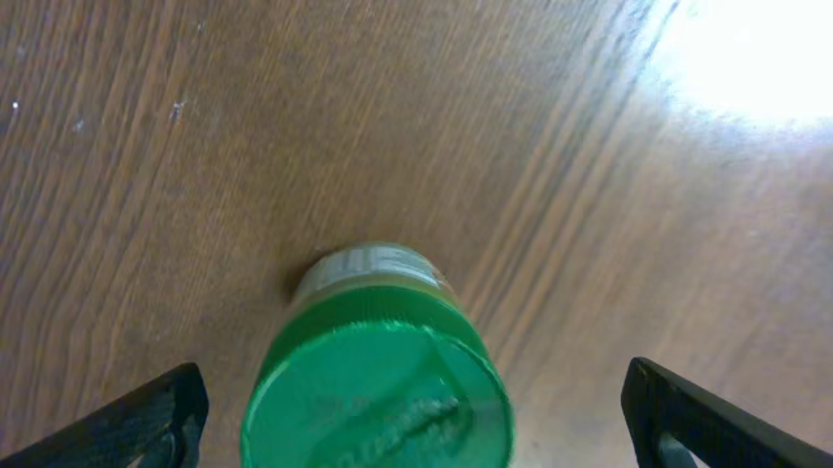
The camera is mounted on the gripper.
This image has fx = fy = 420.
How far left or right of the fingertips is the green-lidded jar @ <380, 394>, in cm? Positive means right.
-0.8
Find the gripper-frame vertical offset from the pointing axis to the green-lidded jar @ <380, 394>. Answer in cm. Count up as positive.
-0.4
